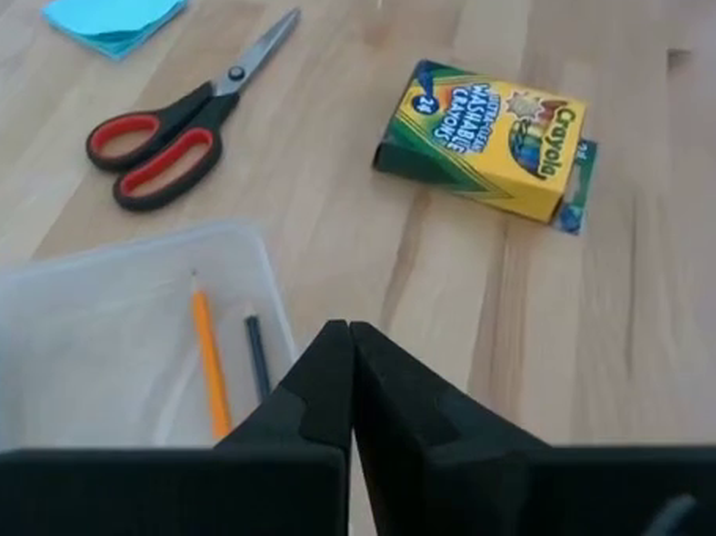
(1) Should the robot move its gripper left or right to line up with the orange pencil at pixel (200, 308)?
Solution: Left.
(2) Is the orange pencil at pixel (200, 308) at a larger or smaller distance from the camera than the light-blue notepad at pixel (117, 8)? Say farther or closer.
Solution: Closer.
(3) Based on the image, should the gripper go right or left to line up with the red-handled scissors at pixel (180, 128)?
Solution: Left.
